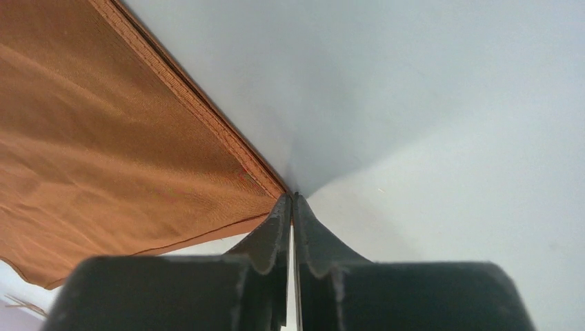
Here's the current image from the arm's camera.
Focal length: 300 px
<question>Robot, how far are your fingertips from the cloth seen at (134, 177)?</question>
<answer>About 108 mm.</answer>
